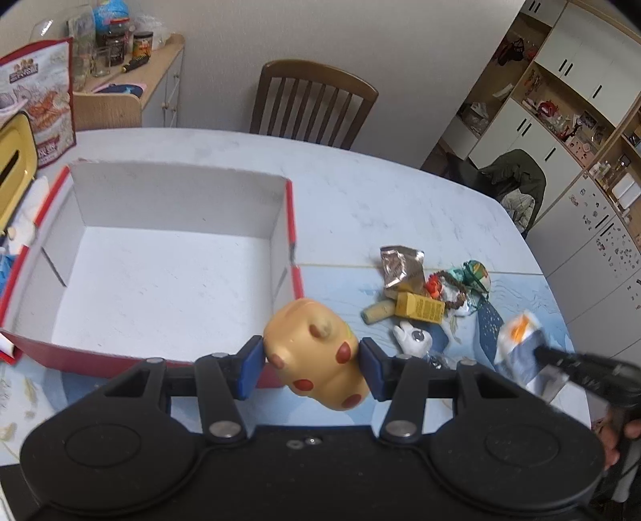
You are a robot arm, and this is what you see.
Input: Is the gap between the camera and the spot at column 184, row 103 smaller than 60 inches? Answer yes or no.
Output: yes
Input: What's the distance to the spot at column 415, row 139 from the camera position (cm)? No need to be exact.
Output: approximately 132 centimeters
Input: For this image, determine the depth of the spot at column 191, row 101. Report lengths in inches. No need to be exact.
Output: approximately 37 inches
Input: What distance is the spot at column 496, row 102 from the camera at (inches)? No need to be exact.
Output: approximately 81 inches
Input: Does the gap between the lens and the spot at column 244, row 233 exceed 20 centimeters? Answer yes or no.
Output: yes
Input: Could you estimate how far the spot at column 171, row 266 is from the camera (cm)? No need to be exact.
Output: approximately 33 centimeters
